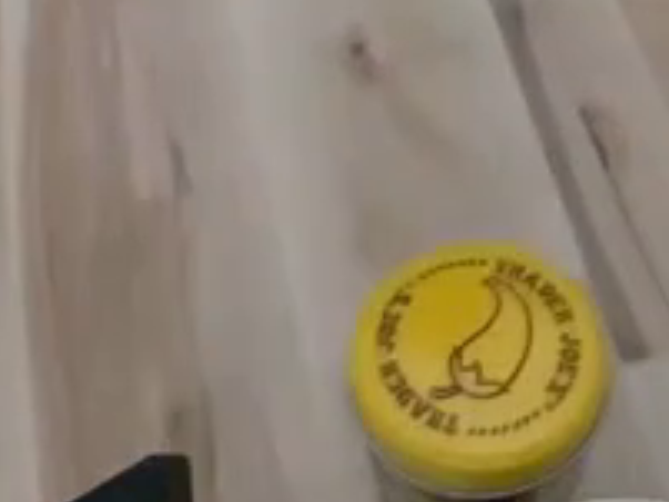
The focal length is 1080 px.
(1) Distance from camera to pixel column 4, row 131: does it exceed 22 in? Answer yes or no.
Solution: No.
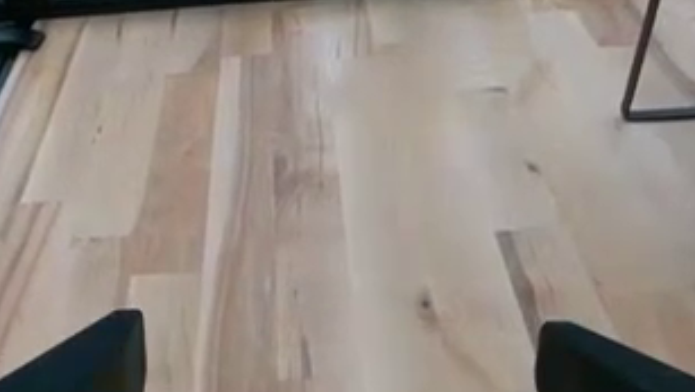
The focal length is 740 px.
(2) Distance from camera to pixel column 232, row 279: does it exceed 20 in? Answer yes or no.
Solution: No.
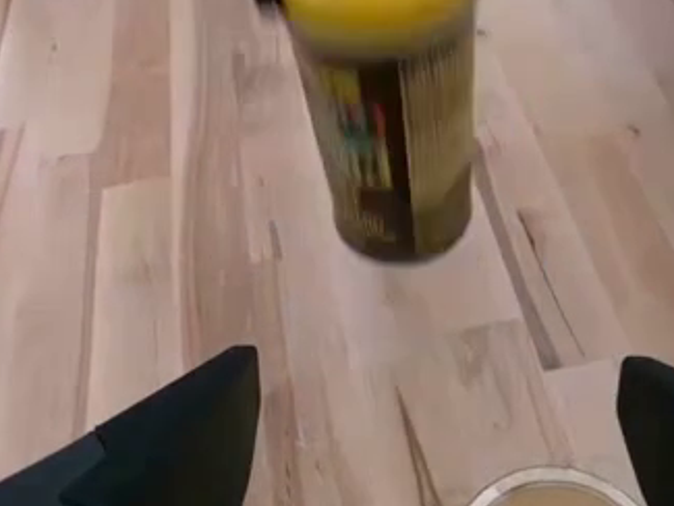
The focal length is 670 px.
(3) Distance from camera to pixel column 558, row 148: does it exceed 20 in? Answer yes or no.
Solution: No.
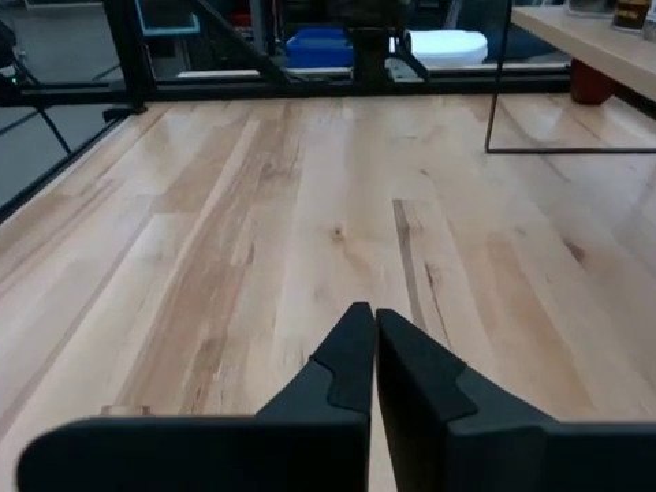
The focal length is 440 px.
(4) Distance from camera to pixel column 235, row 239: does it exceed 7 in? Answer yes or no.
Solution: Yes.
